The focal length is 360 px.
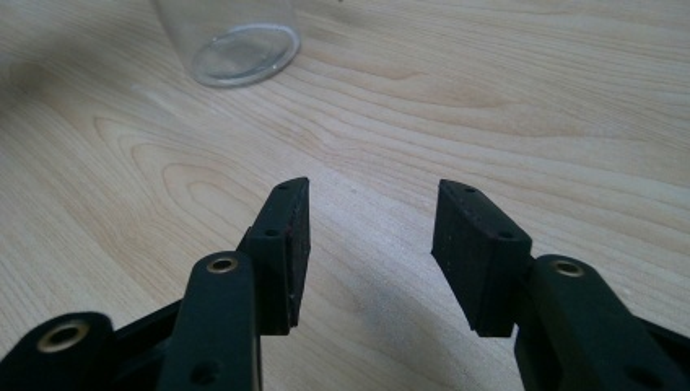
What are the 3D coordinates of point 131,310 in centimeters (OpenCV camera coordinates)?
(-8.3, 4.5, 13.6)

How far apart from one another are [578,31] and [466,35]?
6.4cm

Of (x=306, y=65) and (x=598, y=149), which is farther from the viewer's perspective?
(x=306, y=65)

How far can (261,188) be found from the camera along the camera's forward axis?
0.541 feet

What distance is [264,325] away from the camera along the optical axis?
0.256ft

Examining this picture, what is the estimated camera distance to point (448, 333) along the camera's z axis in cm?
11.8

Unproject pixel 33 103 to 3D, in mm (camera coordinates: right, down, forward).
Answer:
(-207, -61, 234)

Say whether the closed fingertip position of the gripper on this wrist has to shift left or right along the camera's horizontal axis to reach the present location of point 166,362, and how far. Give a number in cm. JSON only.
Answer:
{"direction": "left", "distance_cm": 3.3}

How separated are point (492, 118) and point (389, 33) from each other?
99 mm

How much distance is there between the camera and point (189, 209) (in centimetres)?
16.3

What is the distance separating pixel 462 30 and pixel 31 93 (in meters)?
0.29

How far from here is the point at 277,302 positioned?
0.08 m

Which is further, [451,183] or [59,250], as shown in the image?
[59,250]

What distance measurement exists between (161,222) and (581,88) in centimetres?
21.5

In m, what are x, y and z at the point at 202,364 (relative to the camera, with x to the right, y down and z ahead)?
(-0.019, 0.023, 0.048)

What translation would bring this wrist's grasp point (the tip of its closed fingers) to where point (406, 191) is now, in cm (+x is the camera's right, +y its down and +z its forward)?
(1.8, -0.8, 4.2)

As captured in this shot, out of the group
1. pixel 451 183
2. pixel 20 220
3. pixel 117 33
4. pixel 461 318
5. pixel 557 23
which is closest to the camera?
pixel 451 183

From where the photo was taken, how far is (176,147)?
18.9 cm

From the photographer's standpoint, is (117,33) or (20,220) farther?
(117,33)

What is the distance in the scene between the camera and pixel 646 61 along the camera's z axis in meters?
0.19

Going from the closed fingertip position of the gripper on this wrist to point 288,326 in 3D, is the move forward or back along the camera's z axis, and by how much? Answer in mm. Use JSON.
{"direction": "back", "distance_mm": 34}

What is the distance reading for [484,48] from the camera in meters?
0.21

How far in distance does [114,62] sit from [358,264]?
240 mm

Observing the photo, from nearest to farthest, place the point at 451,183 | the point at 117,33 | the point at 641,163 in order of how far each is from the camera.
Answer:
the point at 451,183, the point at 641,163, the point at 117,33

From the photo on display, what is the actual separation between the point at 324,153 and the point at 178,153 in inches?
3.12

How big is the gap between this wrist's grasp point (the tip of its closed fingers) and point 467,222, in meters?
0.04

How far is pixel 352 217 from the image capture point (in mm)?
150
